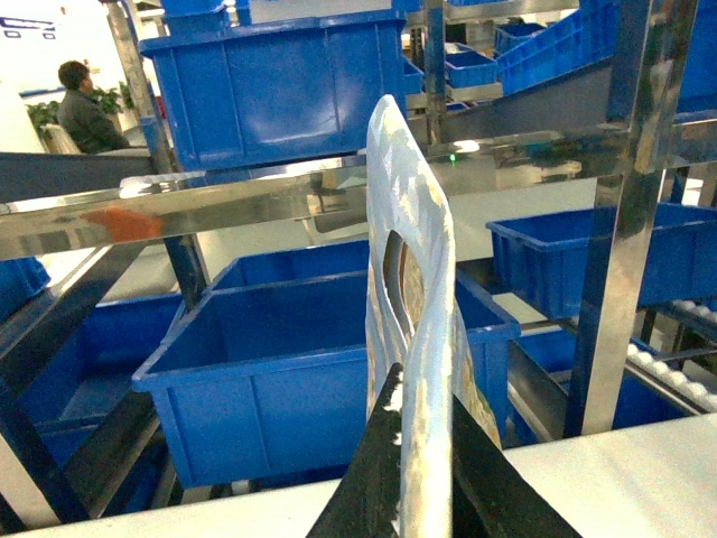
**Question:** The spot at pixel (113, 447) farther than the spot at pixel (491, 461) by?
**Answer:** The spot at pixel (113, 447) is farther by 60.7 centimeters.

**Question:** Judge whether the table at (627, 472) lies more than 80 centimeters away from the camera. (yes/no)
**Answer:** No.

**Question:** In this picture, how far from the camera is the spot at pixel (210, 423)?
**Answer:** Roughly 54.8 centimeters from the viewpoint.

